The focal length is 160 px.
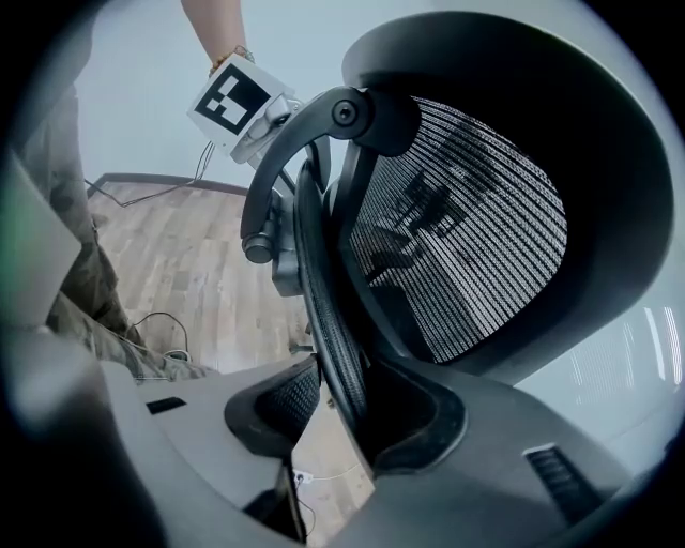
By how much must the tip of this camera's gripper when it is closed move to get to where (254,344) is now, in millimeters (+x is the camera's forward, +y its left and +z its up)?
(655, 473, -329)

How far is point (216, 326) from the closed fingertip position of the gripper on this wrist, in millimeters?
926

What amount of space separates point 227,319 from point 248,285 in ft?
0.841

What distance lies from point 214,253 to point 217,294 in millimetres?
327

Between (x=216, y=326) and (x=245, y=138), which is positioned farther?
(x=216, y=326)

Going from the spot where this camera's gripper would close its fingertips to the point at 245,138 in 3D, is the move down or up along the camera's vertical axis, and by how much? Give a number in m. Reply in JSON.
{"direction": "up", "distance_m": 0.193}

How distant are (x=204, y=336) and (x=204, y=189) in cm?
140.9

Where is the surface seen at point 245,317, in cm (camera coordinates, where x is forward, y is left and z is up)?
(82.0, 55.7, -25.3)

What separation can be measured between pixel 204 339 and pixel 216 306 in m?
0.196

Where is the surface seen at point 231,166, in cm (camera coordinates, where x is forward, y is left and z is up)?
(116.5, 104.1, 99.0)

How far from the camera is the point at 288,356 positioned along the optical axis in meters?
0.814

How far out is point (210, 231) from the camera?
99.5cm

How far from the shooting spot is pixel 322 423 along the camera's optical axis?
66.1 centimetres

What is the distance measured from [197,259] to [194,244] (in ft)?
0.467

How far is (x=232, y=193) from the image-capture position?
52.47 inches

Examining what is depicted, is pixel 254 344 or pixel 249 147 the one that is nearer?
pixel 249 147

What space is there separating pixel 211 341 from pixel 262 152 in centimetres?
90.8

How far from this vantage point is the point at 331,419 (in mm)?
694

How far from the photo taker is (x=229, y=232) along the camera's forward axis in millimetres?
1080

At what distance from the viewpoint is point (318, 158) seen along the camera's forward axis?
0.635 ft

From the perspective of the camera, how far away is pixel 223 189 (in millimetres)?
1271

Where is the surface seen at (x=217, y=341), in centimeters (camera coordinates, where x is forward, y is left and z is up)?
(66.8, 64.5, -35.4)

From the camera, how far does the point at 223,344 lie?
67.7 cm
